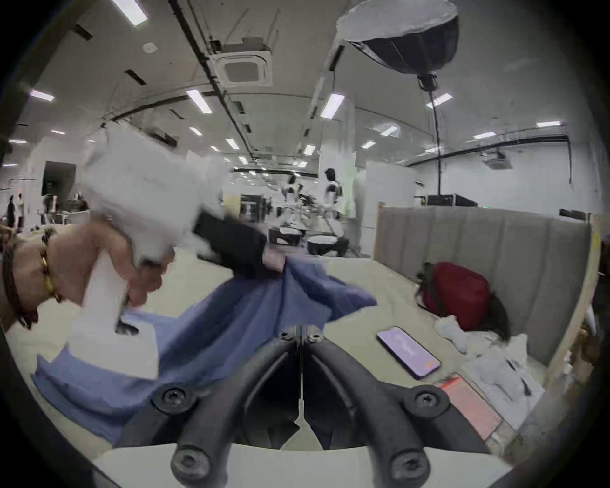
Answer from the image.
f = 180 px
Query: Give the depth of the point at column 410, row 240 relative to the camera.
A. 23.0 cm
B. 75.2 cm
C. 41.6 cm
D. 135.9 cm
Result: B
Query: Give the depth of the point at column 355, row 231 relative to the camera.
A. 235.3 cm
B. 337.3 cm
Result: B
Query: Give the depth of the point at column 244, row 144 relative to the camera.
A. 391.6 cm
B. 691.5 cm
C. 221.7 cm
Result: B
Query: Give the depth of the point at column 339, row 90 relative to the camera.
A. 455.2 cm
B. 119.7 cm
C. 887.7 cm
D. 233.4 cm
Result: A
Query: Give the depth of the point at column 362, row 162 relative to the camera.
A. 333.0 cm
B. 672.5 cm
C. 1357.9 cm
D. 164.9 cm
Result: B
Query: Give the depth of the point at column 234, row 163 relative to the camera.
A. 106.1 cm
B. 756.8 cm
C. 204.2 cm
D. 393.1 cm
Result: B
